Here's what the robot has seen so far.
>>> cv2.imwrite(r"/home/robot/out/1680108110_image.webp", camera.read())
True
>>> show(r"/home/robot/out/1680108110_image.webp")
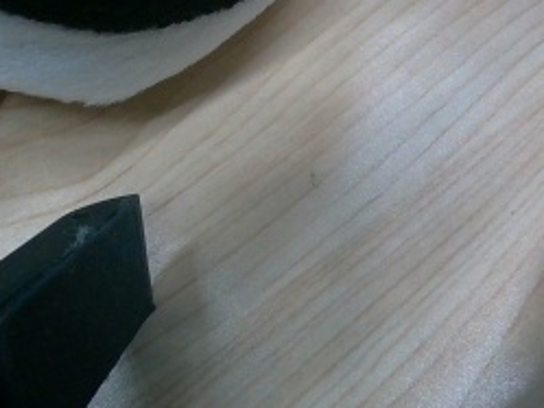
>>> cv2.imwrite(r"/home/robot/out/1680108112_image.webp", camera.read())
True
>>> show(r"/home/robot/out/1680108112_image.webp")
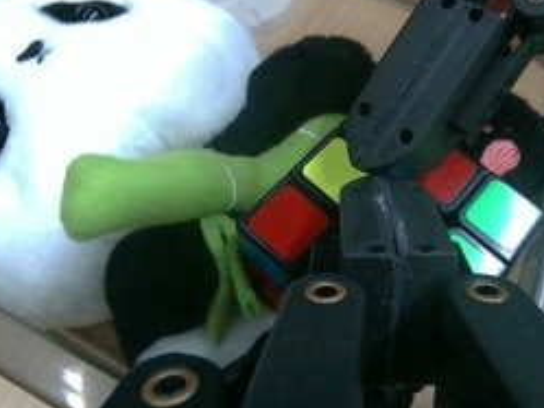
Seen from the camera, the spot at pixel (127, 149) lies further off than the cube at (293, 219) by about 4.8 centimeters.
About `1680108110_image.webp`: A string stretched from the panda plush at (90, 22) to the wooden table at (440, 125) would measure 7.6 centimeters.
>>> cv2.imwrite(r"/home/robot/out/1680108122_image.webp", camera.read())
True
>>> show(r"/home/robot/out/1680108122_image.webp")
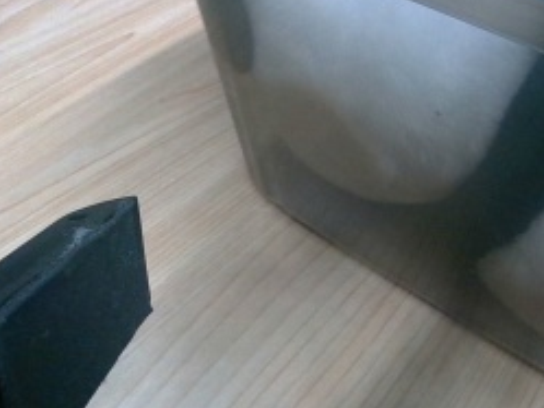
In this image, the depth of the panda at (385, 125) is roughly 11.7 centimeters.
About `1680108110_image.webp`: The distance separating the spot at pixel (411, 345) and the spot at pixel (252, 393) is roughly 3.2 centimeters.
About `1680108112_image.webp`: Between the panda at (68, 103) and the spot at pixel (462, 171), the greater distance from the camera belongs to the panda at (68, 103).
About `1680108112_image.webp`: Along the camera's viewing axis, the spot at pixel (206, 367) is 6.1 centimeters out.
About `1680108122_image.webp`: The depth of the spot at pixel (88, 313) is 7.3 centimeters.
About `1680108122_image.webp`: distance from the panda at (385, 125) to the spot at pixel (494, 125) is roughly 3.0 centimeters
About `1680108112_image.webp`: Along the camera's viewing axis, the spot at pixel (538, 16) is 9.0 centimeters out.
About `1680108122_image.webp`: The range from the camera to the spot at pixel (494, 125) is 9.2 centimeters.
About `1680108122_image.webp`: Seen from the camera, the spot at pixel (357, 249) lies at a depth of 17.7 centimeters.
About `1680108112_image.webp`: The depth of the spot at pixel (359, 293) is 6.6 centimeters.
